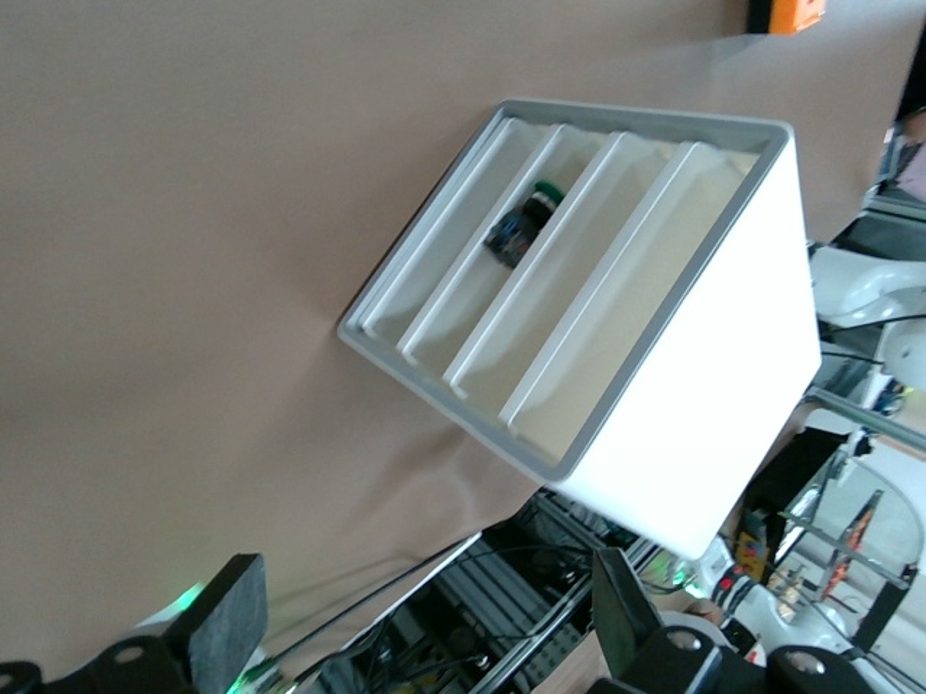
- the cabinet seen at 696,346 longest visible dimension (millimeters): 428
- the cabinet seen at 696,346 width estimate (millimeters): 287
- the cabinet seen at 696,346 distance from lens (millimeters): 384
- Distance (the green-capped button seen at 523,223, the cabinet seen at 696,346) (millimeters): 184
